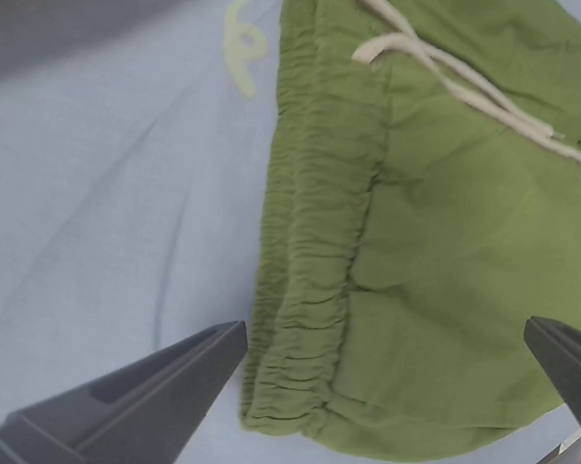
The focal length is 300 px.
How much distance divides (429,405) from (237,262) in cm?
10.4

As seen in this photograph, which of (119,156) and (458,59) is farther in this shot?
(458,59)

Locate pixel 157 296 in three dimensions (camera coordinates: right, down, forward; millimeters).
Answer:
(-53, 26, 122)

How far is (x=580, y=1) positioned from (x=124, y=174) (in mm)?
683

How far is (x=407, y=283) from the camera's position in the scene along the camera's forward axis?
118 millimetres

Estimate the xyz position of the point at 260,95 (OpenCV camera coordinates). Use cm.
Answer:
(-1.6, -6.1, 13.3)

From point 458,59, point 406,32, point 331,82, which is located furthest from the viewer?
point 458,59

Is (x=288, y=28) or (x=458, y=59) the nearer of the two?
(x=288, y=28)

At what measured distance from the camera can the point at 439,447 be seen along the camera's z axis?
0.403ft

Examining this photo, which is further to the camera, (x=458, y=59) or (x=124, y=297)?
(x=458, y=59)

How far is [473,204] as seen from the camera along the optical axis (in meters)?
0.112

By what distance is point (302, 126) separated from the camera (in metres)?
0.110

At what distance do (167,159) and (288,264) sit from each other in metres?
0.065

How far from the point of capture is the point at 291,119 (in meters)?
0.124

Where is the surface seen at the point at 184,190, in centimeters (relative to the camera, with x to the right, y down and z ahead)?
(-4.4, -1.6, 12.5)

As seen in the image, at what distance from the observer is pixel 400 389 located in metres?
0.117

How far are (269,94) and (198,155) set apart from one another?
0.043m

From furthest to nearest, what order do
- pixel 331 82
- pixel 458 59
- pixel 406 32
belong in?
pixel 458 59, pixel 406 32, pixel 331 82

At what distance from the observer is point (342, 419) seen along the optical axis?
0.388ft

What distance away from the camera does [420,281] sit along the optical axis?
116mm

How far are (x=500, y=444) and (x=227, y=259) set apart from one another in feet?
0.769

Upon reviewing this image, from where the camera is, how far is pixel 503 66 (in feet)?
0.542

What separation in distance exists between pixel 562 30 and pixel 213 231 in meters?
0.361
